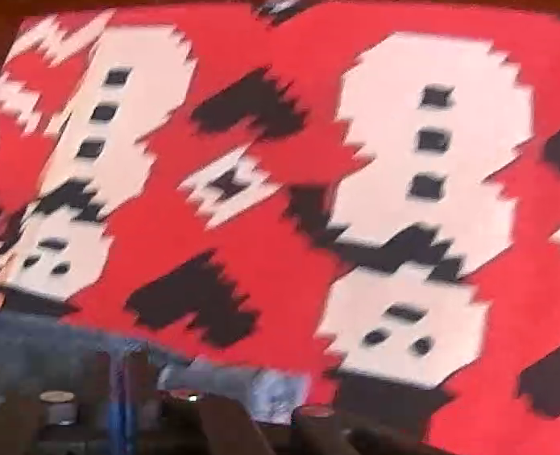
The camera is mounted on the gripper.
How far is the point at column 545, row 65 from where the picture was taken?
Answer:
Roughly 19 centimetres from the viewpoint.
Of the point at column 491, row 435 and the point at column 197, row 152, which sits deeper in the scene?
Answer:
The point at column 197, row 152 is more distant.
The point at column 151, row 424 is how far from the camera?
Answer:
The camera is 10 centimetres from the point at column 151, row 424.
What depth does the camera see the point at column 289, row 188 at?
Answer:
The depth is 20 centimetres.
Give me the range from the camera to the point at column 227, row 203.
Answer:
It's roughly 20 centimetres from the lens.
